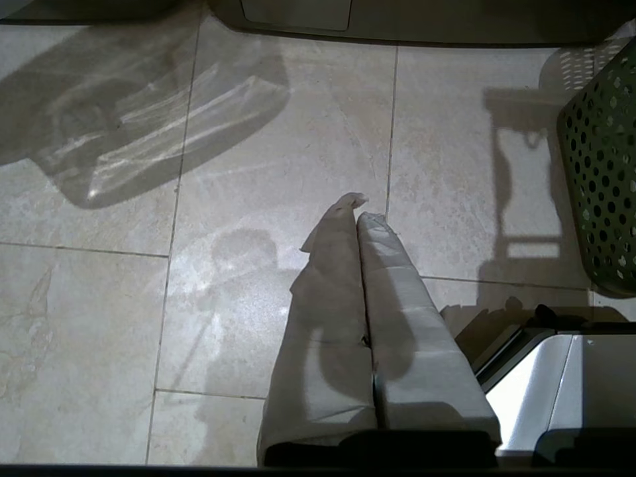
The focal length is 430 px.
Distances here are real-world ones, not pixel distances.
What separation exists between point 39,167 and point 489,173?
28.55 inches

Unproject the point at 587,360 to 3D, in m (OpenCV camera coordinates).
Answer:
(0.265, 0.120, 0.421)

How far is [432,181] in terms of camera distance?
69.7 cm

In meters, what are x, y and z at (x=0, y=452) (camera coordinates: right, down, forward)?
(-0.477, 0.322, 0.639)

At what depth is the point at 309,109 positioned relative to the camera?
708 millimetres

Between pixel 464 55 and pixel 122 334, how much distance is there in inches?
28.03

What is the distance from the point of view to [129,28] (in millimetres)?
721

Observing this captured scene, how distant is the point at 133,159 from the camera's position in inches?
27.29

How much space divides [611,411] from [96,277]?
691 mm

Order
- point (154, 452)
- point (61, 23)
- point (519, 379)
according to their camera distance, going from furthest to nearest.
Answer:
point (61, 23) → point (154, 452) → point (519, 379)

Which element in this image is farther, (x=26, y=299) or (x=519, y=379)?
(x=26, y=299)

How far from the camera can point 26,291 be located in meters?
0.67

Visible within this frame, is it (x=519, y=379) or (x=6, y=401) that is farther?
(x=6, y=401)

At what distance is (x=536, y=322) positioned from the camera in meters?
0.63

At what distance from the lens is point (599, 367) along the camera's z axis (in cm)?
42.1

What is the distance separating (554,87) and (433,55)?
0.21m

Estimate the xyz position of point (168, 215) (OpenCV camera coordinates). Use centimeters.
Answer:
(-23.7, -3.7, 68.4)

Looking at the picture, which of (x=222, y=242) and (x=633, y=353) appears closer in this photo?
(x=633, y=353)

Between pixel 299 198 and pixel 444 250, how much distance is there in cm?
24.3

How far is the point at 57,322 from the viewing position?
2.176 ft

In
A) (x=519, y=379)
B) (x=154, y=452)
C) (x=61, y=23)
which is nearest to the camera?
(x=519, y=379)

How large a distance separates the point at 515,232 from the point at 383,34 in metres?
0.38

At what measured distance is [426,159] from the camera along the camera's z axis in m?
0.70
